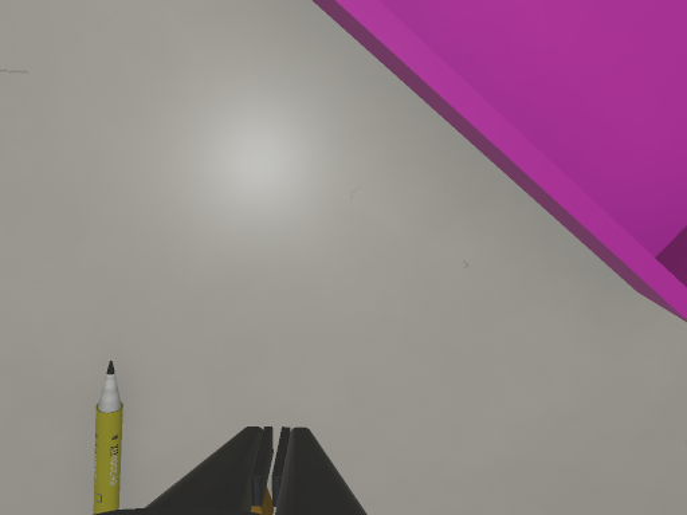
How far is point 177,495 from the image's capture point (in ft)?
0.272

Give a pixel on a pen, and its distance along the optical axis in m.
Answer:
(108,445), 0.212 m

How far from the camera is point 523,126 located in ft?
0.636

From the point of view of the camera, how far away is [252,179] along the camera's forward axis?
0.639 ft

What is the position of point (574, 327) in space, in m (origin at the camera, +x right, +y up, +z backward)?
(0.095, -0.029, -0.224)

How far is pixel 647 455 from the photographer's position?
24.6 centimetres

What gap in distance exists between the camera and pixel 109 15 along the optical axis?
0.576 feet

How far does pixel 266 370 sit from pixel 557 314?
0.394 feet

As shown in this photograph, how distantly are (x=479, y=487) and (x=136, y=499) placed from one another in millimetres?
150

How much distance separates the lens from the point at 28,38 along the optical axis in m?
0.176

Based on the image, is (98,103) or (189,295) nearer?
(98,103)

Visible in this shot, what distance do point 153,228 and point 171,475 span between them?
10.8 cm

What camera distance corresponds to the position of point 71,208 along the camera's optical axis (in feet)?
0.633

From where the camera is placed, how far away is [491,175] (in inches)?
7.93

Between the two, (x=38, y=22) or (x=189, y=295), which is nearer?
(x=38, y=22)

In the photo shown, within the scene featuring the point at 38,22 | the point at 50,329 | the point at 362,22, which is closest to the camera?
the point at 362,22

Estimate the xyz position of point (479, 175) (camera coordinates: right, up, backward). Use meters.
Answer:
(0.050, 0.031, -0.201)

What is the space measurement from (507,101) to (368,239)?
0.228 ft
